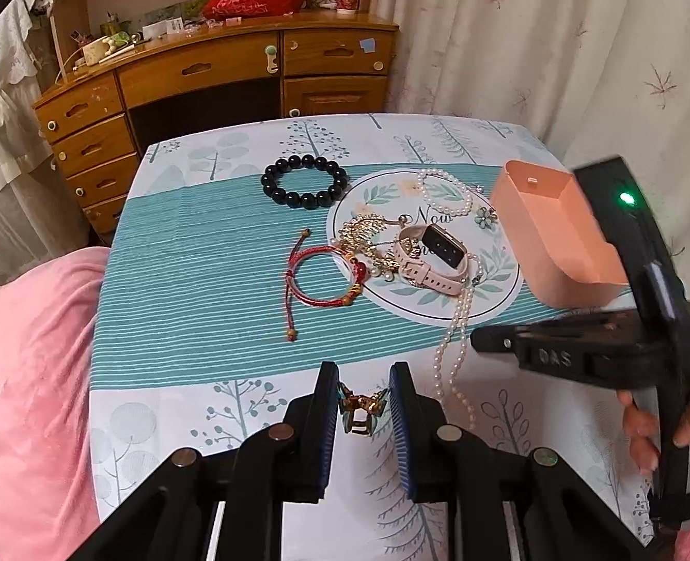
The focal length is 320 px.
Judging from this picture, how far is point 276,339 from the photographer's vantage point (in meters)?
0.237

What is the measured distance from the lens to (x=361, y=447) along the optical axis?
0.195 metres

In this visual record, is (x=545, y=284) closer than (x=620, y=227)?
No

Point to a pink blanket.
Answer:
[10,356]

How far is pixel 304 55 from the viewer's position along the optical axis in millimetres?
767

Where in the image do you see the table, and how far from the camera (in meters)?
(180,263), 0.272 meters

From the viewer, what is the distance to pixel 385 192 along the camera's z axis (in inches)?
13.45

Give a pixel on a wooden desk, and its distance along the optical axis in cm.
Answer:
[216, 77], 74.3 cm

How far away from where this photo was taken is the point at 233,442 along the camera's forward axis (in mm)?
190

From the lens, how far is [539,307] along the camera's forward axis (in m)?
0.268

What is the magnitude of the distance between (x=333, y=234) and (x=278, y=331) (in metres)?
0.110

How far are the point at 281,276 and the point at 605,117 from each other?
1.720ft

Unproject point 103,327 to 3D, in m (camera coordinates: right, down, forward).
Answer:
(-0.220, 0.040, 0.226)

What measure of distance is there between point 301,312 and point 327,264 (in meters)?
0.052

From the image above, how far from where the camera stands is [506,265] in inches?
11.60

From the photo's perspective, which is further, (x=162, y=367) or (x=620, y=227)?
(x=162, y=367)

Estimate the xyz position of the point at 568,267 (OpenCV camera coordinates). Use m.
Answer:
(0.255, -0.018, 0.300)

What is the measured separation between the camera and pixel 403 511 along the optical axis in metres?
0.169

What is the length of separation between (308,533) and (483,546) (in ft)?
0.567

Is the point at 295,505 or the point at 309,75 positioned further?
the point at 309,75
